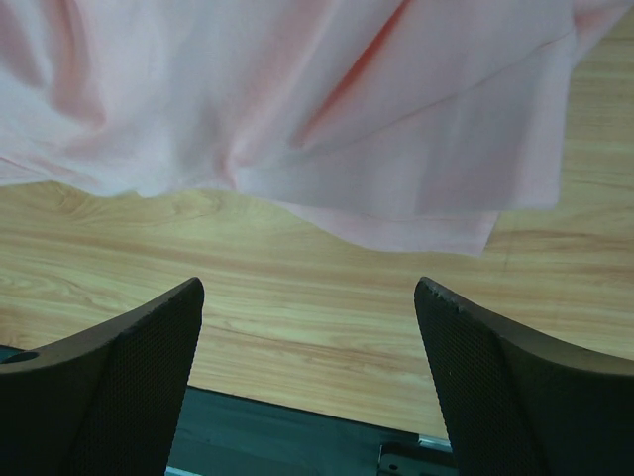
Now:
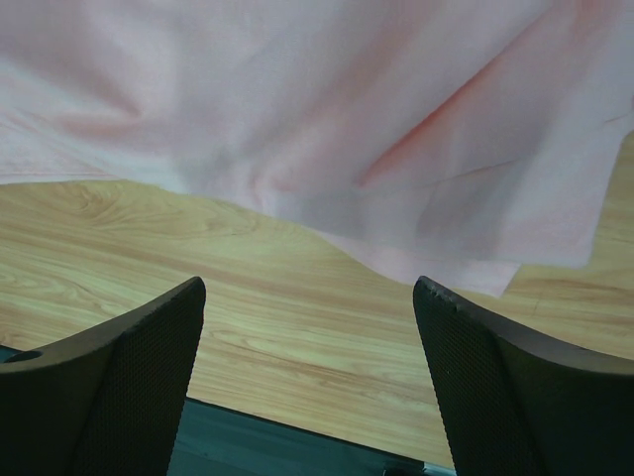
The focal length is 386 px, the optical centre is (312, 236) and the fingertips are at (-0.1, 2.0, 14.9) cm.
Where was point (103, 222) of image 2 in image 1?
[80, 216]
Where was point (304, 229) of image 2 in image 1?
[266, 202]
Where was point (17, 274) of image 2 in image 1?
[13, 275]
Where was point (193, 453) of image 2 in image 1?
[195, 440]
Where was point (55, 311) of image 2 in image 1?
[51, 309]
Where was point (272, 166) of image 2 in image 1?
[235, 144]
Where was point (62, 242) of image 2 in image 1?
[48, 240]
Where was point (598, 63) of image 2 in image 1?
out of view
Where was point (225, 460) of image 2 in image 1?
[225, 444]
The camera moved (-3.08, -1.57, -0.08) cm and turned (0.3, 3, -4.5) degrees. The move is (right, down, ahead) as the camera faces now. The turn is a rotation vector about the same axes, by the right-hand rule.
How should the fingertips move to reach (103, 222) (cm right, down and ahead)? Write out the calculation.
Match in image 1: (80, 216)
Lens distortion: small
Corrected for the turn = (80, 216) rotated by (-0.3, -3, 4.5) degrees = (54, 198)
Shift in x = 54 − 103 = -49 px
Pixels from centre = 54 − 312 = -258 px
Depth = (focal length × move right − pixels from centre × move ahead) / shift = (386 × (-3.08) − (-258) × (-0.08)) / (-49) = (-1188.88 − 20.64) / (-49) = -1209.52 / (-49) = 24.7 cm
Right of the camera ≈ -13.6 cm
Down from the camera ≈ -0.9 cm
Offset = (right, down, depth) − fingertips = (-13.6, -0.9, 24.7) − (-0.1, 2.0, 14.9) = (-13.5, -2.9, 9.8) cm
Between the fingers? no
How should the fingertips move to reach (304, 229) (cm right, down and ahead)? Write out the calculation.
Match in image 1: (266, 202)
Lens distortion: small
Corrected for the turn = (266, 202) rotated by (-0.3, -3, 4.5) degrees = (248, 199)
Shift in x = 248 − 304 = -56 px
Pixels from centre = 248 − 312 = -64 px
Depth = (focal length × move right − pixels from centre × move ahead) / shift = (386 × (-3.08) − (-64) × (-0.08)) / (-56) = (-1188.88 − 5.12) / (-56) = -1194 / (-56) = 21.3 cm
Right of the camera = (x − centre x) × depth / focal length = (304 − 312) × 21.3 / 386 = -0.4 cm
Down from the camera = (y − centre y) × depth / focal length = (229 − 236) × 21.3 / 386 = -0.4 cm
Offset = (right, down, depth) − fingertips = (-0.4, -0.4, 21.3) − (-0.1, 2.0, 14.9) = (-0.3, -2.4, 6.4) cm
Between the fingers? no
